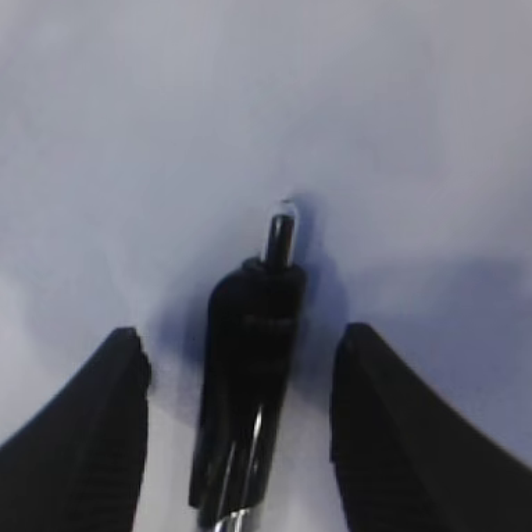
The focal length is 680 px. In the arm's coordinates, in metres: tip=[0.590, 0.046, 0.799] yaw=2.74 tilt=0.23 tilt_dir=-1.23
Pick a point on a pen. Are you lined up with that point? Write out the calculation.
Pen: pixel (252, 416)
Spot straight below the gripper: (235, 345)
Gap right in the image ≈ 0.004 m
Gap up in the image ≈ -0.009 m
Image right, in the arm's axes = (cos(yaw), sin(yaw)) = (cos(2.74), sin(2.74)) = (-0.920, 0.391)
Image up, in the arm's axes = (-sin(yaw), cos(yaw)) = (-0.391, -0.920)
Move = gap right × image right + gap up × image up = 0.004 × (-0.920, 0.391) + (-0.009) × (-0.391, -0.920) = (0.000, 0.010) m
Target = tip + move = (0.590, 0.046) + (0.000, 0.010) = (0.590, 0.056) m
Length of the move = √(0.000² + 0.010²) = 0.010 m
Lined up (within 0.02 m)? 0.010 < 0.02, so yes
